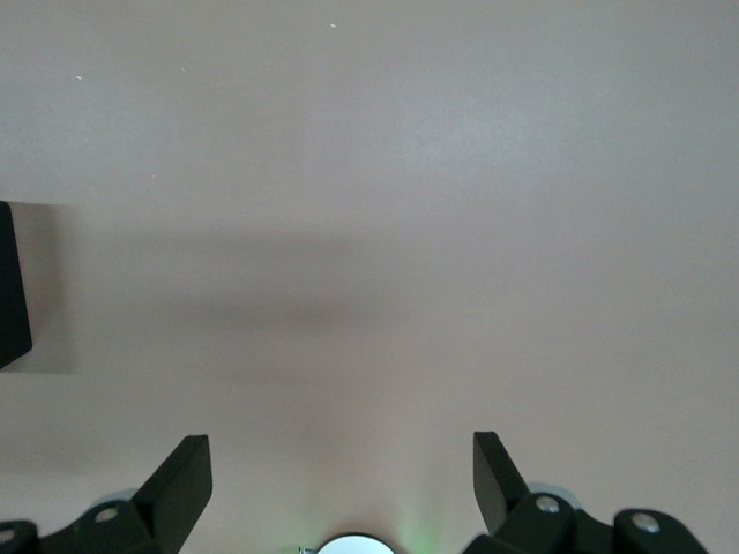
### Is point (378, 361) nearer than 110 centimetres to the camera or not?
yes

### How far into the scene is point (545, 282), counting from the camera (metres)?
roughly 0.606 metres

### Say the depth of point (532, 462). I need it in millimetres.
roughly 669 millimetres

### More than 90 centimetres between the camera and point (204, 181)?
no

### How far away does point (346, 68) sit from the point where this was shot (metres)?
roughly 0.556 metres

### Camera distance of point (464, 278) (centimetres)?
roughly 61.0 centimetres

